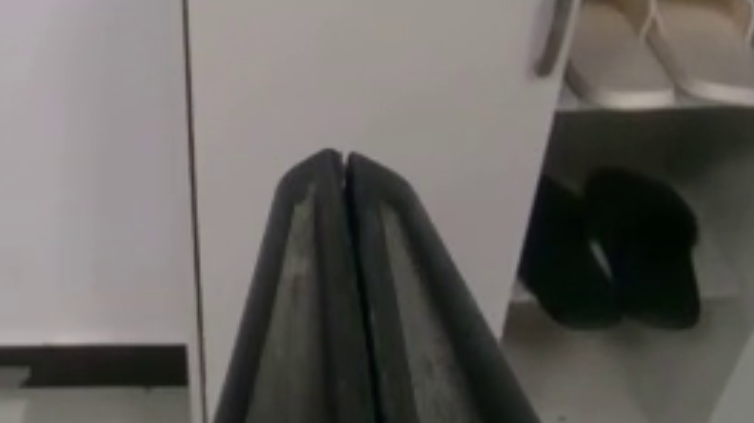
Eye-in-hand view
Prompt: How much jaw opening does the black slipper at column 644, row 221 require, in cm?
Response: 7.8 centimetres

Prompt: Distance of the black slipper at column 644, row 221 from the lens, in cm?
Response: 85.1 centimetres

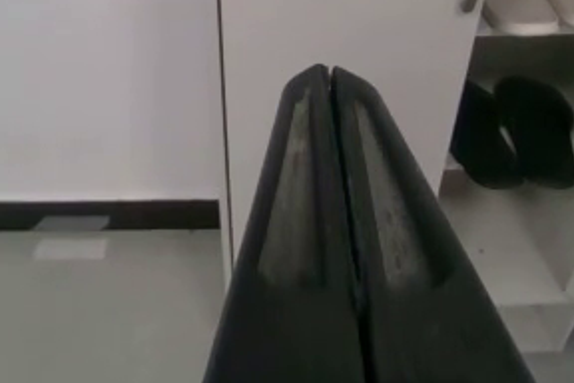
Prompt: Distance of the black slipper at column 539, row 118 from the lens, in cm?
Response: 84.5 centimetres

